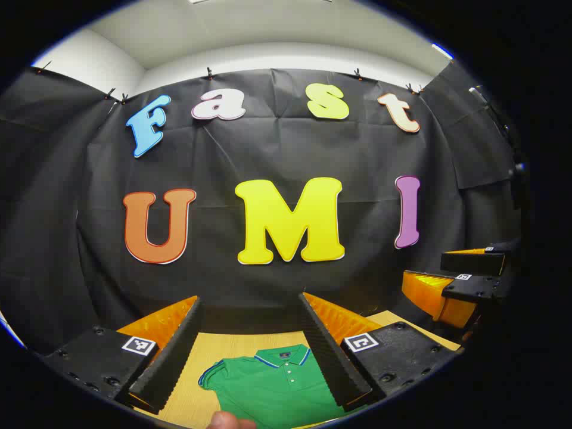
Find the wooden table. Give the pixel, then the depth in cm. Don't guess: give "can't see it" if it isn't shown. <230, 345>, 48.4 centimetres
